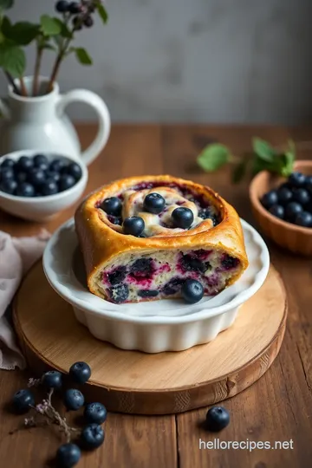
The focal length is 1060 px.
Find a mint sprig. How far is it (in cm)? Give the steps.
Pixel: (249, 161)
Edges: (197, 159), (295, 159)
Span in pixels = 295 - 197 = 98 px
True span: about 9.0 cm
Depth = focal length * true span / span in pixels = 1060 * 9.0 / 98 = 97.3 cm
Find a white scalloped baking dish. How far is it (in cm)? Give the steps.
Pixel: (156, 313)
Edges: (52, 287), (253, 294)
Span in pixels = sqrt((253 - 52)^2 + (294 - 287)^2) = 201 px
True span: about 14.2 cm
Depth = focal length * true span / span in pixels = 1060 * 14.2 / 201 = 74.9 cm
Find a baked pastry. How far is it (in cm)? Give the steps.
Pixel: (158, 239)
Edges: (78, 236), (243, 244)
Span in pixels = sqrt((243 - 78)^2 + (244 - 236)^2) = 165 px
True span: about 11.9 cm
Depth = focal length * true span / span in pixels = 1060 * 11.9 / 165 = 76.4 cm
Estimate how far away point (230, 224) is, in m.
0.77
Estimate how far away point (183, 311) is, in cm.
75.0
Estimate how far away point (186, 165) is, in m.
1.02
